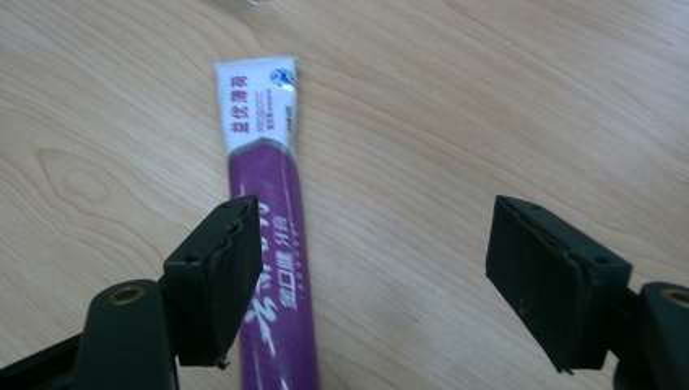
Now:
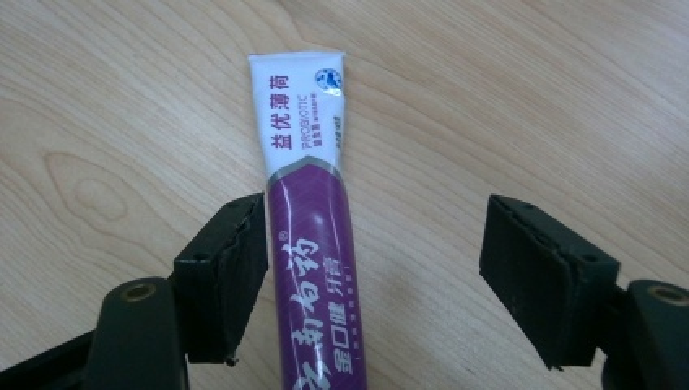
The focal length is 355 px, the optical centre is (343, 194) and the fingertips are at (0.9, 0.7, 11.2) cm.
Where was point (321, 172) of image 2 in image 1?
[273, 150]
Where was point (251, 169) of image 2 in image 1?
[217, 157]
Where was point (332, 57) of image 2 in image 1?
[285, 60]
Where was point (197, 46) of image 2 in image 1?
[172, 59]
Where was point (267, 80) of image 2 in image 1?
[228, 80]
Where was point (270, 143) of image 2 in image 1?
[230, 129]
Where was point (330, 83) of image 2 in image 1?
[283, 81]
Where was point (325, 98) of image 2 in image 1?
[279, 92]
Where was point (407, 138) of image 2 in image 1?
[354, 125]
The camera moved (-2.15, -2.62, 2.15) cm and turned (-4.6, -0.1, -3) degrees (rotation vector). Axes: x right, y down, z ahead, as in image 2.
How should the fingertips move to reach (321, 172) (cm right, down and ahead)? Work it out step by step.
Same point in image 1: (273, 150)
Lens distortion: small
Corrected for the turn = (273, 150) rotated by (4.6, 0.1, 3) degrees = (276, 117)
Disparity in y = 117 - 172 = -55 px
Pixels from centre = 117 - 194 = -77 px
Depth = (focal length · move down - pixels from centre · move ahead) / disparity = (355 · (-2.62) - (-77) · 2.15) / (-55) = (-930.1 - (-165.55)) / (-55) = -764.55 / (-55) = 13.9 cm
Right of the camera = (x - centre x) · depth / focal length = (321 - 343) · 13.9 / 355 = -0.9 cm
Down from the camera = (y - centre y) · depth / focal length = (172 - 194) · 13.9 / 355 = -0.9 cm
From the fingertips = (right, down, depth) - fingertips = (-0.9, -0.9, 13.9) - (0.9, 0.7, 11.2) = (-1.8, -1.6, 2.7) cm
Is that point where the fingertips would close? no
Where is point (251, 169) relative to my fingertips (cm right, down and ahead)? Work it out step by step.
Same point in image 1: (217, 157)
Lens distortion: small
Corrected for the turn = (217, 157) rotated by (4.6, 0.1, 3) degrees = (219, 121)
Disparity in y = 121 - 169 = -48 px
Pixels from centre = 121 - 194 = -73 px
Depth = (focal length · move down - pixels from centre · move ahead) / disparity = (355 · (-2.62) - (-73) · 2.15) / (-48) = (-930.1 - (-156.95)) / (-48) = -773.15 / (-48) = 16.1 cm
Right of the camera = (x - centre x) · depth / focal length = (251 - 343) · 16.1 / 355 = -4.2 cm
Down from the camera = (y - centre y) · depth / focal length = (169 - 194) · 16.1 / 355 = -1.1 cm
From the fingertips = (right, down, depth) - fingertips = (-4.2, -1.1, 16.1) - (0.9, 0.7, 11.2) = (-5.1, -1.8, 4.9) cm
Is that point where the fingertips would close? no
